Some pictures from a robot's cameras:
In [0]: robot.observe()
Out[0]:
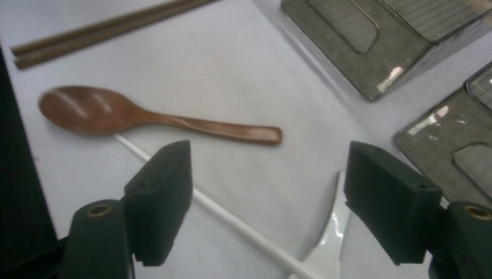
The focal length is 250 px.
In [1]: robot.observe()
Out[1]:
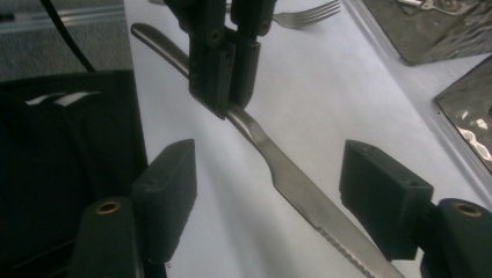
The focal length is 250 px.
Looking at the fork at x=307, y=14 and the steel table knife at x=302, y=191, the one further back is the fork.
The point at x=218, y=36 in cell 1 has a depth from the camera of 106 mm.
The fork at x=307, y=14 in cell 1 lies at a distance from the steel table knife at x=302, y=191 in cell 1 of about 219 mm.
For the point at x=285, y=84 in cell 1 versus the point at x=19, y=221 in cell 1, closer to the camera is the point at x=19, y=221 in cell 1.
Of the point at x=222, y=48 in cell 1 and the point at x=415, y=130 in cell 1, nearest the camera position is the point at x=222, y=48 in cell 1.
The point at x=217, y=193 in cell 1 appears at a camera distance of 179 mm.
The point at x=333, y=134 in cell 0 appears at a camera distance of 222 mm.
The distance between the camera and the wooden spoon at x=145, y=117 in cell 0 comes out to 195 mm.
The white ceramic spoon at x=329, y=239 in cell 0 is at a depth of 177 mm.
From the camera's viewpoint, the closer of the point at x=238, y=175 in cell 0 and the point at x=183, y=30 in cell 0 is the point at x=238, y=175 in cell 0.
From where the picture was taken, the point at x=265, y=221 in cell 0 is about 184 mm away.
